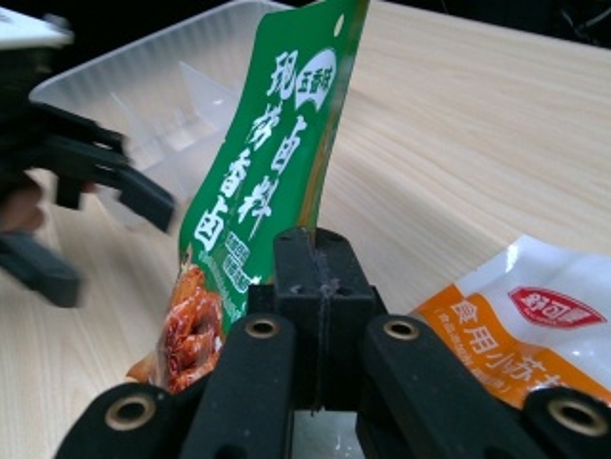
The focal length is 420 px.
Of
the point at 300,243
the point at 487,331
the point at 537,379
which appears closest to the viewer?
the point at 300,243

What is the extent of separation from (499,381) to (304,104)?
5.52 inches

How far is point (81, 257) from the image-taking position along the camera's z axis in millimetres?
321

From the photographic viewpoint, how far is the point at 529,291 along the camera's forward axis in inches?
9.08

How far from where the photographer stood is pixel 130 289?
0.291 m

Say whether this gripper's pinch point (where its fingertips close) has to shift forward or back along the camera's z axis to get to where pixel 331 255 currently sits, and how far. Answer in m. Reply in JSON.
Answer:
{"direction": "back", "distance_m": 0.018}

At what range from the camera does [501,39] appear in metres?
0.472

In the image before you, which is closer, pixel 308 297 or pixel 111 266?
pixel 308 297

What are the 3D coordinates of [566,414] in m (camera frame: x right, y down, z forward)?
(0.034, 0.024, 0.057)

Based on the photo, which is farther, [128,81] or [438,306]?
[128,81]

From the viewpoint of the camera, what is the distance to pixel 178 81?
418mm

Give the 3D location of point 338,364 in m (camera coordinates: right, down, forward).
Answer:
(0.006, 0.025, 0.078)

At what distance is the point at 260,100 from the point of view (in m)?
0.186

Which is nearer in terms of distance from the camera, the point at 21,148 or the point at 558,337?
the point at 558,337

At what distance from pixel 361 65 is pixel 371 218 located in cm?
24.7

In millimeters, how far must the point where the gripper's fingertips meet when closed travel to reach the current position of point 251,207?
64

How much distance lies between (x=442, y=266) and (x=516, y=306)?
0.178 feet

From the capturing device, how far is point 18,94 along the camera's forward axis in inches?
8.37

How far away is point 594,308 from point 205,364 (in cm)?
17.7

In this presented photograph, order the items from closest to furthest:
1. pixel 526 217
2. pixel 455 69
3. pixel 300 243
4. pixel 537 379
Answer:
pixel 300 243 → pixel 537 379 → pixel 526 217 → pixel 455 69

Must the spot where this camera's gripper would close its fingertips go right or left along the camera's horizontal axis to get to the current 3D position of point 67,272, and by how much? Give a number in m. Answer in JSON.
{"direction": "left", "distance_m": 0.100}

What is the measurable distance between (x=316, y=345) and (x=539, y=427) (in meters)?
0.036

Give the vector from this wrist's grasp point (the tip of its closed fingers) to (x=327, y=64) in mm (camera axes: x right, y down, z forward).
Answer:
(10, -63, 30)

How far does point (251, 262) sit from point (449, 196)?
200mm

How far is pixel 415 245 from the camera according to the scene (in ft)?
0.933

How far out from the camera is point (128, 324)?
269 mm

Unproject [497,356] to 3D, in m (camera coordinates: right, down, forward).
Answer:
(0.089, 0.059, 0.202)
